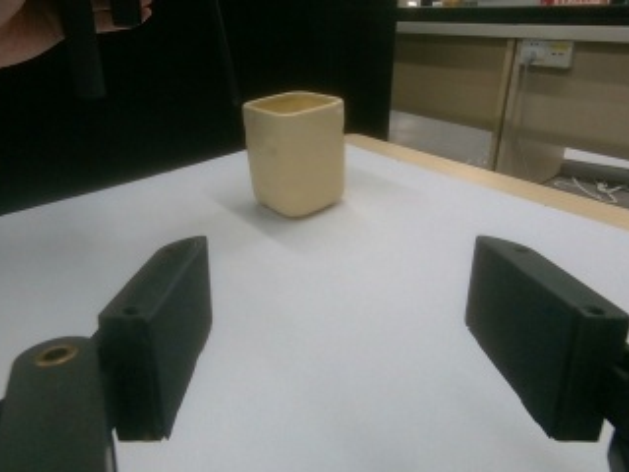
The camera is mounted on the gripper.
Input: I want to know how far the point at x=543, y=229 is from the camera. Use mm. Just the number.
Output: 406
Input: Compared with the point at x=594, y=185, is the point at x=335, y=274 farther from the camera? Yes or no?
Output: No.
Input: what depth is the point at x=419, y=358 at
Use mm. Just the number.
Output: 274
